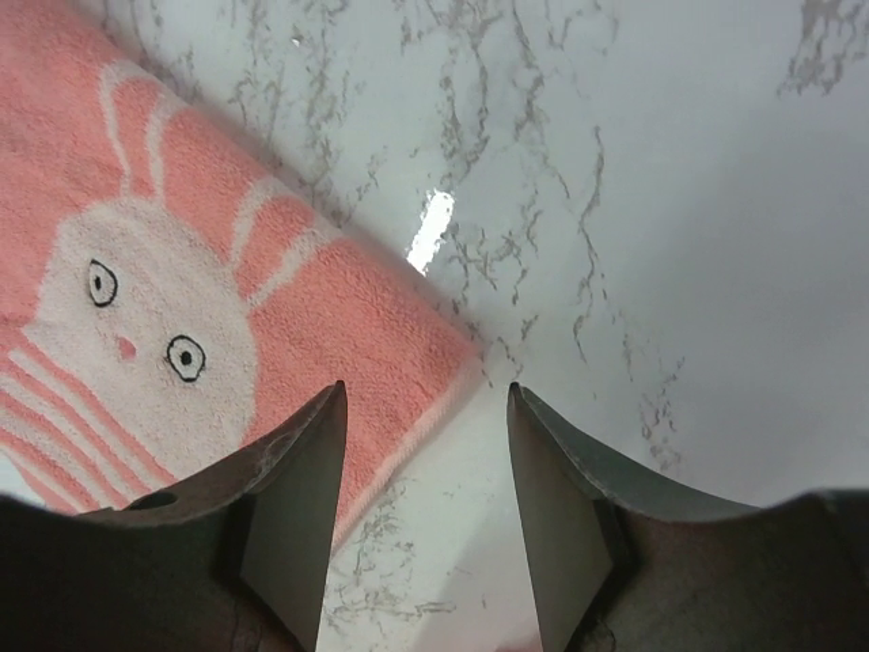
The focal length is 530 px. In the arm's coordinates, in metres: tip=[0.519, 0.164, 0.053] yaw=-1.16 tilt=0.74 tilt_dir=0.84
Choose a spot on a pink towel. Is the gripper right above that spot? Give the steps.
Pink towel: at (182, 299)
Spot straight below the gripper: (453, 376)
Offset right in the picture ~ -0.120 m
Offset up in the picture ~ 0.018 m
Picture right, in the arm's axes = (cos(yaw), sin(yaw)) = (cos(-1.16), sin(-1.16)) = (0.399, -0.917)
Picture up, in the arm's axes = (-sin(yaw), cos(yaw)) = (0.917, 0.399)
Move = offset right * picture right + offset up * picture up = -0.120 * (0.399, -0.917) + 0.018 * (0.917, 0.399) = (-0.031, 0.117) m
New position = tip + move = (0.519, 0.164) + (-0.031, 0.117) = (0.488, 0.281) m
Length of the move = sqrt((-0.031)**2 + 0.117**2) = 0.121 m
Lined up (within 0.02 m)? 0.121 >= 0.02, so no
